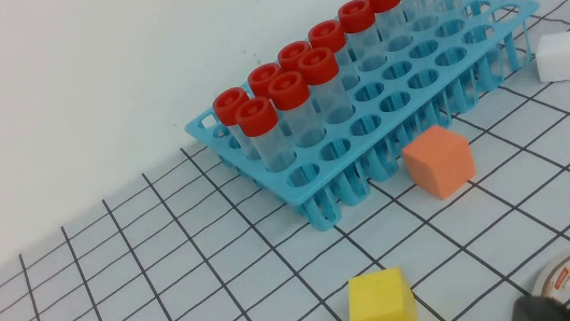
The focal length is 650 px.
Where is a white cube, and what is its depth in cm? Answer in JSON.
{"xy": [561, 52], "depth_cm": 53.4}
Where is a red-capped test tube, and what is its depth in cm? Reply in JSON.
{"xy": [289, 92], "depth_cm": 49.2}
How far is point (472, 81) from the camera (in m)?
0.558
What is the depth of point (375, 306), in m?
0.392
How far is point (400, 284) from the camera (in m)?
0.398
